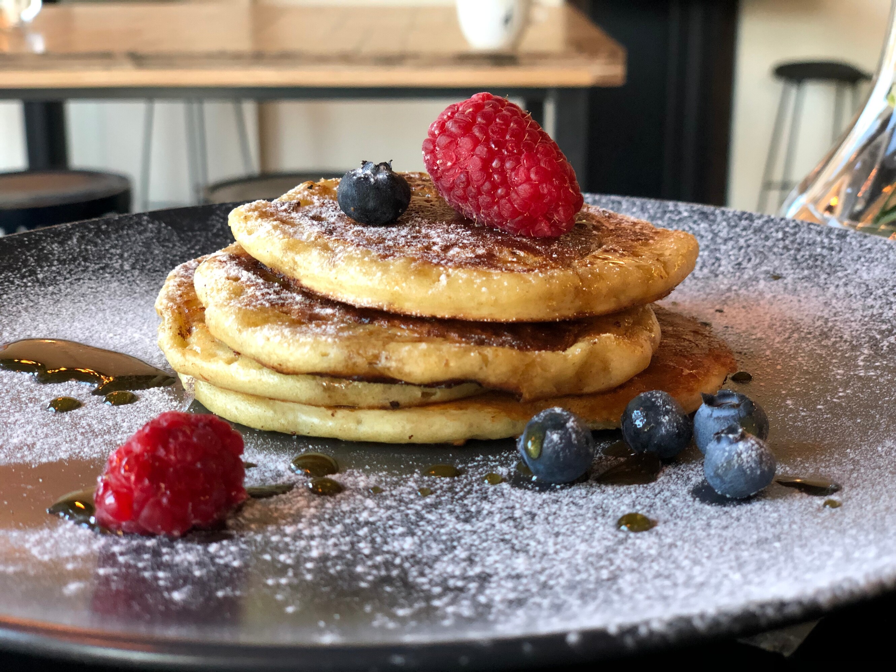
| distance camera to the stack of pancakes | 27.2 centimeters |
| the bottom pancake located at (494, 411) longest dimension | 10.2 centimeters |
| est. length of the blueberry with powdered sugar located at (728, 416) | 1.3 centimeters |
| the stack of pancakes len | 11.1 centimeters |
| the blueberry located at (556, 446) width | 1.3 centimeters |
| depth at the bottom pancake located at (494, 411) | 27.2 centimeters |
